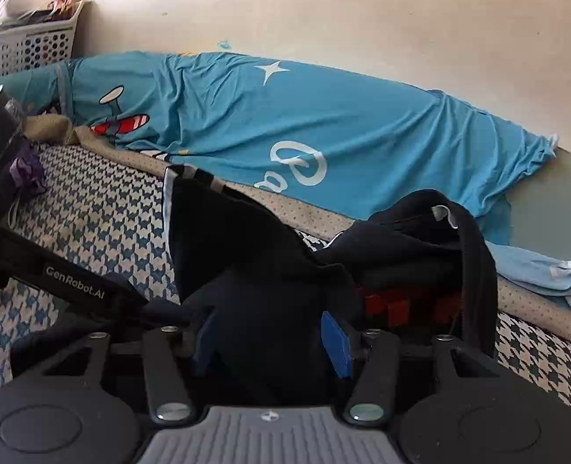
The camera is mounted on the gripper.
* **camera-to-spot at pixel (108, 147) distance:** 50.4 cm
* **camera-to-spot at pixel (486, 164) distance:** 29.2 cm
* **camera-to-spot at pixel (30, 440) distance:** 3.7 cm
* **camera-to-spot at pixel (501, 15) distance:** 27.9 cm
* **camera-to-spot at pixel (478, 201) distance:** 29.1 cm
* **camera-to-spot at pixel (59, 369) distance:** 6.4 cm
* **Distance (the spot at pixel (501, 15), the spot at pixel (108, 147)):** 63.6 cm
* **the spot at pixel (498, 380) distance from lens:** 6.2 cm
